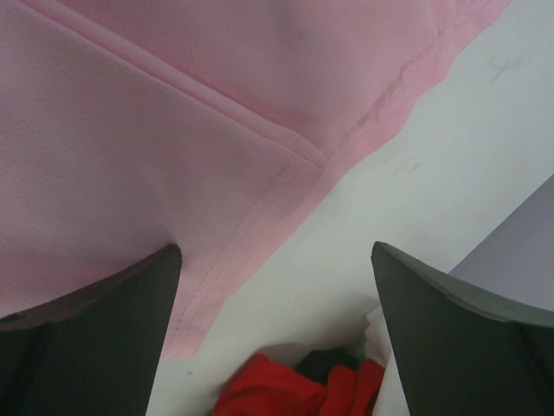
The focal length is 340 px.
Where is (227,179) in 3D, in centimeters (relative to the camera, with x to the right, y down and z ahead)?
(-2.1, -1.4, 14.1)

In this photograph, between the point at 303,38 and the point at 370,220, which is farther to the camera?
the point at 370,220

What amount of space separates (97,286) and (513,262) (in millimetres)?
401

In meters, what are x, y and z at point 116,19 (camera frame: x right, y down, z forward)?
(-0.045, -0.054, 0.092)

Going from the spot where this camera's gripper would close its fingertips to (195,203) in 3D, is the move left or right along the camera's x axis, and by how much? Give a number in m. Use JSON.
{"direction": "left", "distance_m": 0.033}

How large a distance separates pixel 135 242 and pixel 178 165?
0.04 metres

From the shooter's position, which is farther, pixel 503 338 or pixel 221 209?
pixel 221 209

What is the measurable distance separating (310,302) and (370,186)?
0.324 ft

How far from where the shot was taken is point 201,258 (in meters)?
0.16

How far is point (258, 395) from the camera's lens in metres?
0.25

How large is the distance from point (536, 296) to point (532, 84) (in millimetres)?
234

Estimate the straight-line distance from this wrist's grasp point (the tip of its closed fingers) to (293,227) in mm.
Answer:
34

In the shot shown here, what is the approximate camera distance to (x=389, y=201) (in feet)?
0.69

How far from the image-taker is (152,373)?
11.8 cm

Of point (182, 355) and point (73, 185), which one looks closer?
point (73, 185)

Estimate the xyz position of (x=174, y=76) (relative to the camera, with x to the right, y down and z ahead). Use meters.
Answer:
(-0.034, -0.045, 0.110)

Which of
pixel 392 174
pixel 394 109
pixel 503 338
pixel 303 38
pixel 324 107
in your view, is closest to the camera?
pixel 503 338

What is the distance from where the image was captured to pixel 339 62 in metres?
0.13

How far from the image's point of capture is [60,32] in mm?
89

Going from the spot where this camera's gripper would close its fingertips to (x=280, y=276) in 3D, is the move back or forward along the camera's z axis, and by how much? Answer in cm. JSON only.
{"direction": "forward", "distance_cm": 5.5}

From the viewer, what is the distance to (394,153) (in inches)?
7.25

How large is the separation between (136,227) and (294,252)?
0.09 m

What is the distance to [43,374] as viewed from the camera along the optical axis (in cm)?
6.4

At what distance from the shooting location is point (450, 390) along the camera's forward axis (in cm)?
8.3

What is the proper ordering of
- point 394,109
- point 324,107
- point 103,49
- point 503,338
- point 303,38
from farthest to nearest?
point 394,109 > point 324,107 > point 303,38 > point 103,49 > point 503,338

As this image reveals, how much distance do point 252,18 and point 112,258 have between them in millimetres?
104

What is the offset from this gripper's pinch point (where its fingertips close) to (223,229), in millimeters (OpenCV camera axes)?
(-23, -10, 6)
